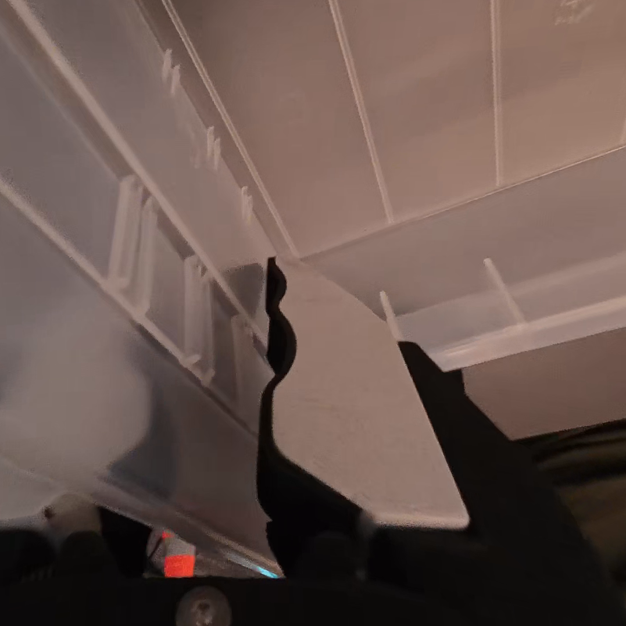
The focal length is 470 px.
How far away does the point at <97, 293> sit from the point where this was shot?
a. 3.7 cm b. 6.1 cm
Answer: b
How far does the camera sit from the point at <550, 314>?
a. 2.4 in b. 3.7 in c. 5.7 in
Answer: c
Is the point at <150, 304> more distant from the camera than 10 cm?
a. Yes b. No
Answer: b
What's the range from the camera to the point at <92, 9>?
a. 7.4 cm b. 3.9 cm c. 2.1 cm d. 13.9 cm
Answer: a
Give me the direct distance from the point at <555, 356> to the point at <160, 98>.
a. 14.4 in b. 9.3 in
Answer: b
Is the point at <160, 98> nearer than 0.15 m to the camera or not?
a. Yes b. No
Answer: a
